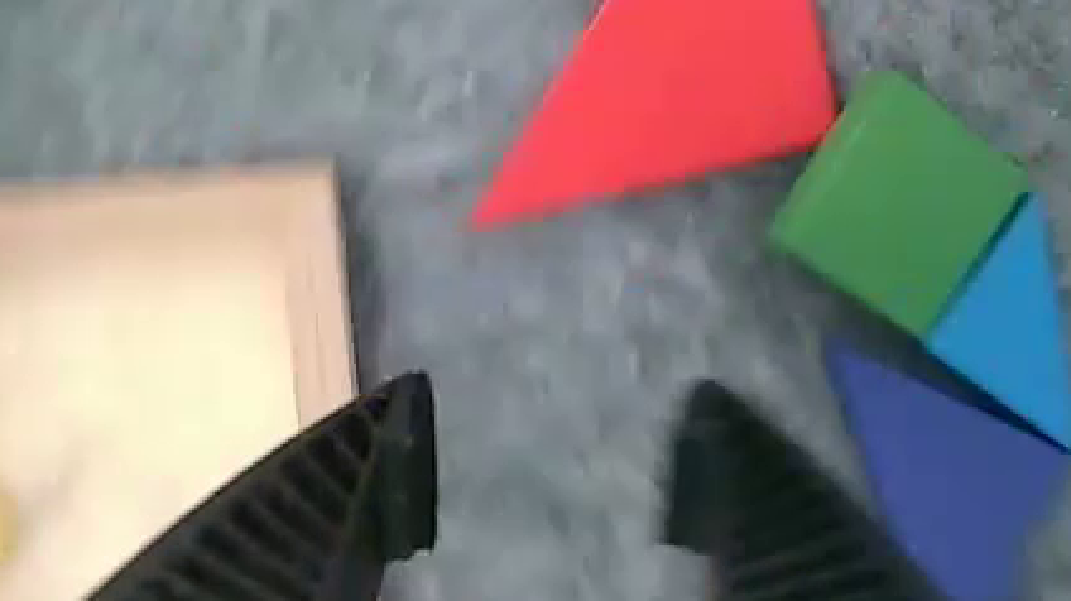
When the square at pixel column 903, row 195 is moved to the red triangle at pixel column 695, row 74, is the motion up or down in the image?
Up.
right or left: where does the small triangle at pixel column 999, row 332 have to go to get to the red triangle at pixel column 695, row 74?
Left.
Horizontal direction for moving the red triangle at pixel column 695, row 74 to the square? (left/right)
Right.
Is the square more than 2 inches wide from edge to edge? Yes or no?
No.
